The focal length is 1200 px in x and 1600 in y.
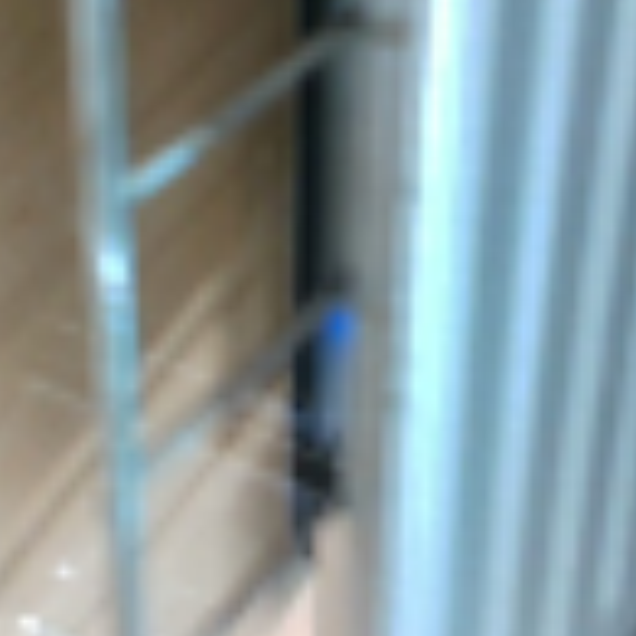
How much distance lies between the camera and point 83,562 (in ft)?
0.80

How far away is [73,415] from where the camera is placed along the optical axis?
0.23 meters

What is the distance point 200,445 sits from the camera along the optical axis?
27.7 centimetres

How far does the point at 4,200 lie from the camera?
0.19 metres

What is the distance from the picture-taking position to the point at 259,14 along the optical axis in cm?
24.6

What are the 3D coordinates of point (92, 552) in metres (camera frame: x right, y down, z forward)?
(-0.046, 0.036, 0.245)

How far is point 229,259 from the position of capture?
0.861 feet

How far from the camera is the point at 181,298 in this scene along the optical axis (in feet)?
0.82

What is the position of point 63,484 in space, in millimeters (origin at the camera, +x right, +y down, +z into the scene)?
(-49, 24, 230)

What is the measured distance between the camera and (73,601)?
24.3cm

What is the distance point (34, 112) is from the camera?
194mm

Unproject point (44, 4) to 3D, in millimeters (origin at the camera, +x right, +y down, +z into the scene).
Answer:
(-44, -38, 190)
